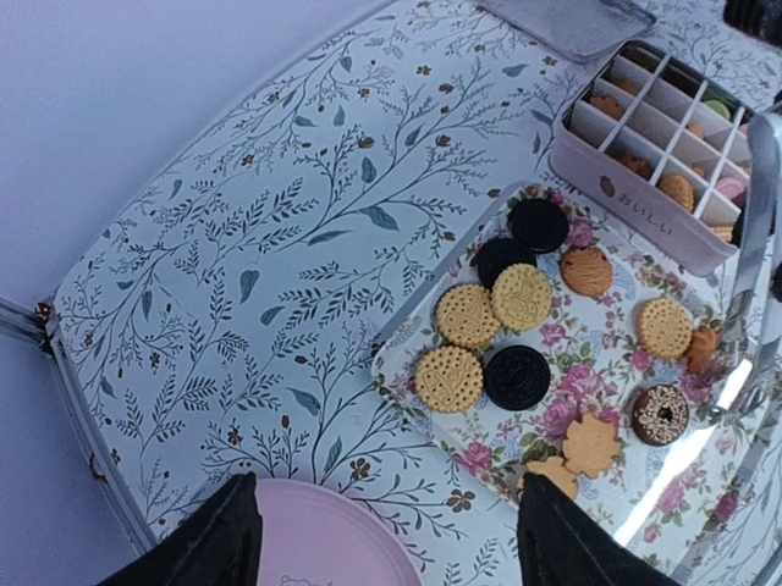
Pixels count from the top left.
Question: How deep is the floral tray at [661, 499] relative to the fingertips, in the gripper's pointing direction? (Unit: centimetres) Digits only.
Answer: 8.0

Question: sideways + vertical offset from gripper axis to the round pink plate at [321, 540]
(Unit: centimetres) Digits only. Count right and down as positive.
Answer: [-4.8, 19.1]

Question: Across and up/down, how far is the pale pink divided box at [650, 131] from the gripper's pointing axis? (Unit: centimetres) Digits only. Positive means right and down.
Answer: [23.1, -8.3]

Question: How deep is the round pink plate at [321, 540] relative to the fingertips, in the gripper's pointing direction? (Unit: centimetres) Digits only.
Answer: 9.6

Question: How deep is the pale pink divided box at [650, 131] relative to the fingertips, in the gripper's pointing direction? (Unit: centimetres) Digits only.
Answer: 26.8

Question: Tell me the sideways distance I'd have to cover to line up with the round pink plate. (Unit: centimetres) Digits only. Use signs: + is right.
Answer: -4.8

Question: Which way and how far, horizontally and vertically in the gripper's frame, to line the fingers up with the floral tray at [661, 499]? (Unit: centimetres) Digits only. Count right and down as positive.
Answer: [19.8, 15.1]

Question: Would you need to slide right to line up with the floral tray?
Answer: Yes.

